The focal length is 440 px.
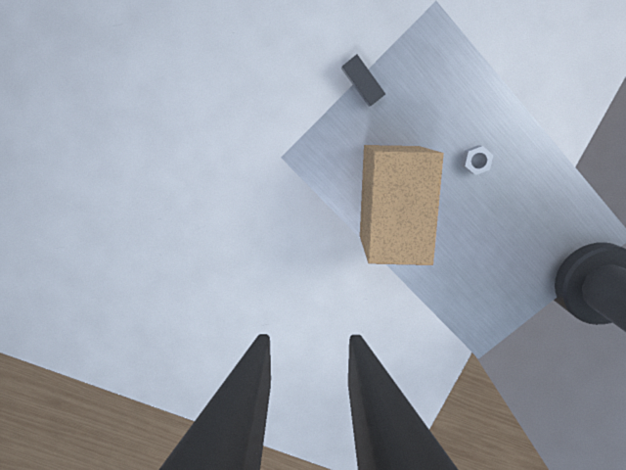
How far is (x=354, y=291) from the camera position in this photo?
1.643 ft

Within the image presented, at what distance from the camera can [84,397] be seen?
4.820 ft

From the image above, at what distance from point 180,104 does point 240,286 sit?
8.10 inches

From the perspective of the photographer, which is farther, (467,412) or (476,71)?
(467,412)

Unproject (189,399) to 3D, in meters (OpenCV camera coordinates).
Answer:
(-0.152, 0.202, 0.542)

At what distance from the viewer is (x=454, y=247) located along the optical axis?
0.485m

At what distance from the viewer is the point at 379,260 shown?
0.389 metres

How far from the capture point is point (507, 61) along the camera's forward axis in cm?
43.6

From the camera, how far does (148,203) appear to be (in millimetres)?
480

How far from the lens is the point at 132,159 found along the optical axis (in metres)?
0.468

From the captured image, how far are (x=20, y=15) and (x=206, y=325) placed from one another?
37.1cm

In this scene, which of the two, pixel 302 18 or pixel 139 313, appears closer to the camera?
pixel 302 18

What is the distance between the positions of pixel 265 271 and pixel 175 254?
4.04 inches

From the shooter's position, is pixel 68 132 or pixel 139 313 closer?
pixel 68 132

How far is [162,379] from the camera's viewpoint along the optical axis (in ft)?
1.755

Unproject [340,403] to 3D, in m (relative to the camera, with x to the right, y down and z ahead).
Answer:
(0.034, 0.206, 0.539)

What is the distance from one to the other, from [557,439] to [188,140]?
2.655ft
